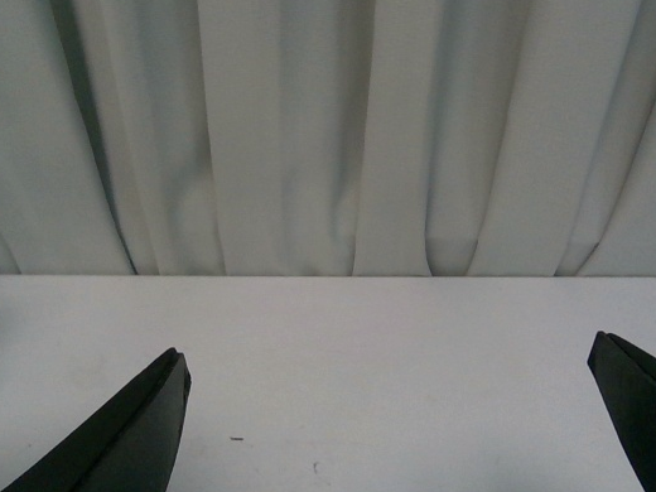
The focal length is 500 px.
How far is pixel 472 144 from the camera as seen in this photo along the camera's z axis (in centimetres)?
47.2

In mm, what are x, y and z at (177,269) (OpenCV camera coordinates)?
(-170, 26, 565)

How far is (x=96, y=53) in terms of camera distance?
0.432m

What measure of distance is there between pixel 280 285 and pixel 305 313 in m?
0.056

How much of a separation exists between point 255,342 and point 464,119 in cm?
28.5

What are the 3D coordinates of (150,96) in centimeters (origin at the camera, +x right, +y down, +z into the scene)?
(-15.4, -13.0, 43.3)

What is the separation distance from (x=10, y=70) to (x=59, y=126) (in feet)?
0.189

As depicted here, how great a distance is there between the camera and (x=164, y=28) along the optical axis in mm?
409

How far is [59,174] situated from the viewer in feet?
1.579

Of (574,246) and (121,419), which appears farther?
(574,246)

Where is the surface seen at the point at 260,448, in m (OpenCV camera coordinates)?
(-0.051, 0.152, 0.378)

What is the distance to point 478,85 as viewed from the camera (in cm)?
44.1

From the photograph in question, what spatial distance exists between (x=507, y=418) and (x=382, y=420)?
10.0 centimetres

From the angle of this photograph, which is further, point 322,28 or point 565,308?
point 565,308

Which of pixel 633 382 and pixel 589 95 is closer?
pixel 633 382

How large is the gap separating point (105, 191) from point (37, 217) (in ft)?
0.256

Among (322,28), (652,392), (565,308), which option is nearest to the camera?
(652,392)

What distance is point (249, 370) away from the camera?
0.449 meters

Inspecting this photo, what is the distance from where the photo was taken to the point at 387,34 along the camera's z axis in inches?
15.38

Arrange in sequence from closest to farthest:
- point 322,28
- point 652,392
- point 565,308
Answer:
1. point 652,392
2. point 322,28
3. point 565,308

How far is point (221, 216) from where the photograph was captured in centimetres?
50.8

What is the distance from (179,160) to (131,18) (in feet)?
0.442

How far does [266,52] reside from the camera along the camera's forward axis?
1.315ft
